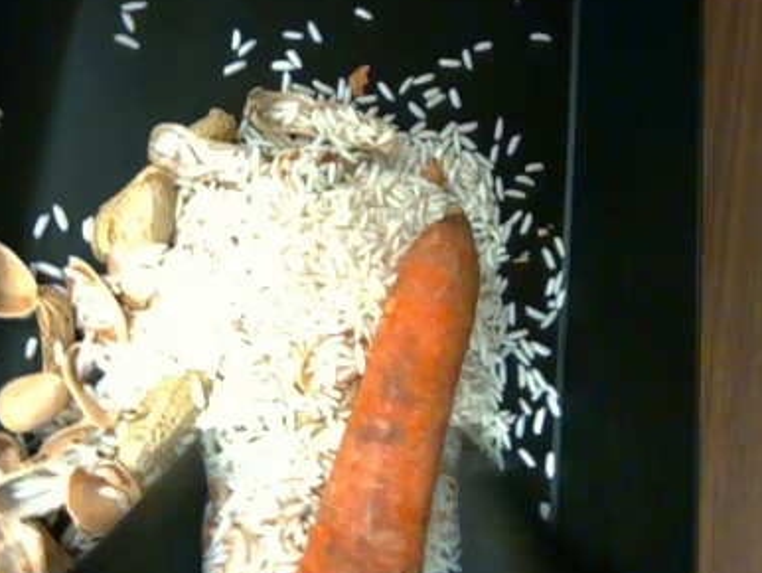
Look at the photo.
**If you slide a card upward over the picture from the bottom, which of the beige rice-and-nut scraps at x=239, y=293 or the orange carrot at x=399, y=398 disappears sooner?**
The orange carrot

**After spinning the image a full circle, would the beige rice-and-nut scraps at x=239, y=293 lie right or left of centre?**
Left

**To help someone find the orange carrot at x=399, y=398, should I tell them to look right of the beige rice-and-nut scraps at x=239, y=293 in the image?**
Yes

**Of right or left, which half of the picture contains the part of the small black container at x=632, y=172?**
Right

